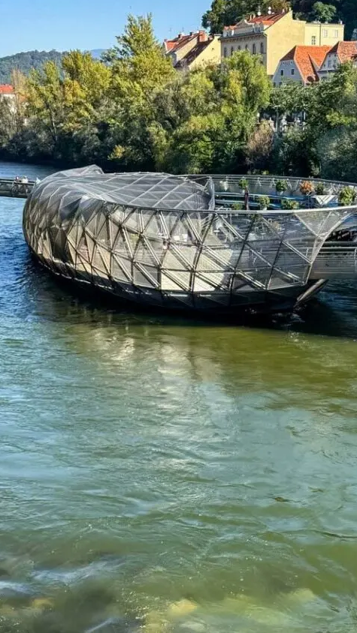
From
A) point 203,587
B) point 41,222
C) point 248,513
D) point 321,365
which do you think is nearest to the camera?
point 203,587

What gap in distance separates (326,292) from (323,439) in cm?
1350

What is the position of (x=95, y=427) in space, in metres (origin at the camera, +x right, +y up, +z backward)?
(-1.92, -2.56, -15.44)

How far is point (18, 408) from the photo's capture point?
16432 millimetres

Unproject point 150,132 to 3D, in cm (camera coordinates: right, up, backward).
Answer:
(-255, 1692, -6071)

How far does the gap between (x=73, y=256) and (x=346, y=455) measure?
16.2m

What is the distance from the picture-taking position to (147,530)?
11474 millimetres

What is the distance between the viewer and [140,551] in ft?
36.0

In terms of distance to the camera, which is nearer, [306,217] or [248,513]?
[248,513]

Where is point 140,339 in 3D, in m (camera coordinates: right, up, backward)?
(-1.27, -0.76, -22.16)

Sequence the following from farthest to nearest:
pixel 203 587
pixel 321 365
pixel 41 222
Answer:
pixel 41 222 → pixel 321 365 → pixel 203 587

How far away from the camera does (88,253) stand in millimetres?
26073

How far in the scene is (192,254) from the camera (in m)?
23.0

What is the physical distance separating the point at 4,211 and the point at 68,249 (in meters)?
27.8

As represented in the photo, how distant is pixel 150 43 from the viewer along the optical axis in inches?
2916

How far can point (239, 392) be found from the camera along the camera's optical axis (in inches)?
690

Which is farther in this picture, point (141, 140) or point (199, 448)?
point (141, 140)

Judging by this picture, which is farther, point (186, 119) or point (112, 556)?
point (186, 119)

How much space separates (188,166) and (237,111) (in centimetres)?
588

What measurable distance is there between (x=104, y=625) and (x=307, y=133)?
39338mm

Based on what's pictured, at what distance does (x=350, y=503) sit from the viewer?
12324mm

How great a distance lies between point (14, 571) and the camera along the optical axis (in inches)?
412

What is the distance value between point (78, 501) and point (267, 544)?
354cm
